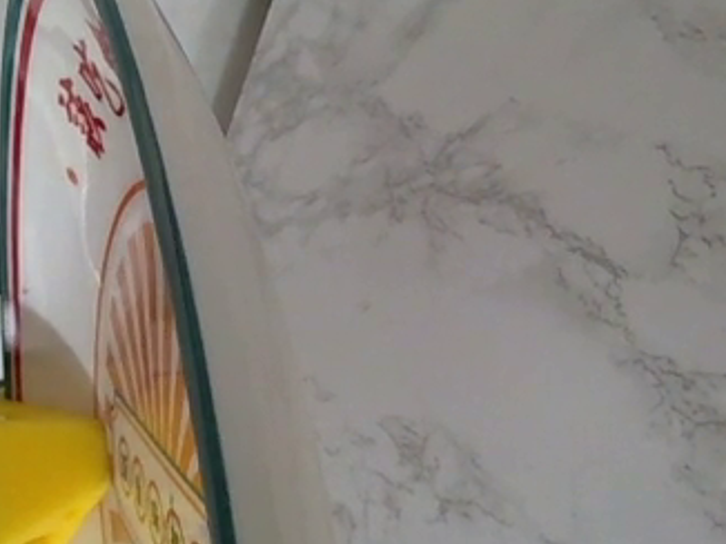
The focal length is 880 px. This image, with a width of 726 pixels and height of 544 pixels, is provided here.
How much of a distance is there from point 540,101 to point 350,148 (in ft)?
0.478

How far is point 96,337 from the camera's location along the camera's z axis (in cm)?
17.4

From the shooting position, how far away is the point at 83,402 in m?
0.196

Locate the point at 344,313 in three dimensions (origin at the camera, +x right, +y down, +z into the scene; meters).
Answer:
(-0.011, 0.023, 0.485)

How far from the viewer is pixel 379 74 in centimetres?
52.9

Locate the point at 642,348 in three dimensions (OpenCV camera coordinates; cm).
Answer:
(10.4, 2.9, 33.2)

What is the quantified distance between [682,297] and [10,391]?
0.764ft

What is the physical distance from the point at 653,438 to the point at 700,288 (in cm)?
5.6

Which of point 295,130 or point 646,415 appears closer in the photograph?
point 646,415

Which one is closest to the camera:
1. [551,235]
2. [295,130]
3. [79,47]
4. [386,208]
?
[79,47]

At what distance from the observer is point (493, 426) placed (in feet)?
1.239

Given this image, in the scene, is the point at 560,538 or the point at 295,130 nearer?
the point at 560,538

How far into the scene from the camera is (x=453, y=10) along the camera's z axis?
19.31 inches

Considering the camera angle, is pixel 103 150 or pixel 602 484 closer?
pixel 103 150

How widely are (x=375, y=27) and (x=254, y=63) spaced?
0.506 ft

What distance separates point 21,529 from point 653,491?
0.216m

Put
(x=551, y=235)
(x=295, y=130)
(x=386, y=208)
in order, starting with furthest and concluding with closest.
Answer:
1. (x=295, y=130)
2. (x=386, y=208)
3. (x=551, y=235)

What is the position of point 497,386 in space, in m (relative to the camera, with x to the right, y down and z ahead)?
(0.058, 0.049, 0.382)

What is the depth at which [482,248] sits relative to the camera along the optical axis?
415 millimetres

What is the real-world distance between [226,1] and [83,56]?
2.104 ft

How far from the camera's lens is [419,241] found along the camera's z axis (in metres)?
0.453

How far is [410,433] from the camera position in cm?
41.5

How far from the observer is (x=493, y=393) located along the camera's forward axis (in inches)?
15.09
